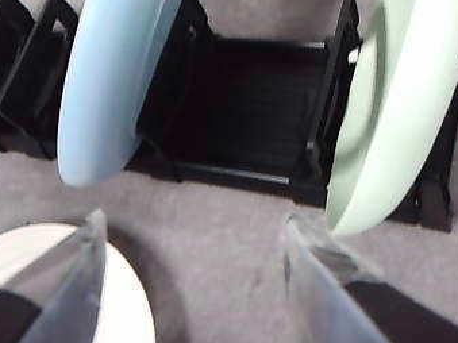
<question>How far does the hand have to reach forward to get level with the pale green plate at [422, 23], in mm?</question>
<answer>92 mm</answer>
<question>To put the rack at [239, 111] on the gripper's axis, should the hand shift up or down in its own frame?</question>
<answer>down</answer>
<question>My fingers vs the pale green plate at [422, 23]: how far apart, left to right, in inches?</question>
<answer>right 3.1 in</answer>
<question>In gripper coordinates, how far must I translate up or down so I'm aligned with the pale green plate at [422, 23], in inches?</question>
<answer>up 1.0 in</answer>
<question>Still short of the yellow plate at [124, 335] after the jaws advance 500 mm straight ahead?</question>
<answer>nope</answer>
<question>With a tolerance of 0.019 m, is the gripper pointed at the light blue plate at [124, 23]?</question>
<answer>nope</answer>
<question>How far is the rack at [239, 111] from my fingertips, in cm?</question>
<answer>30.6 cm</answer>
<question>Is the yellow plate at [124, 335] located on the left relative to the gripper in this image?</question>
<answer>yep</answer>
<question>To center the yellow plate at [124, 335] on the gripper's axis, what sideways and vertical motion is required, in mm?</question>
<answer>left 43 mm, down 192 mm</answer>
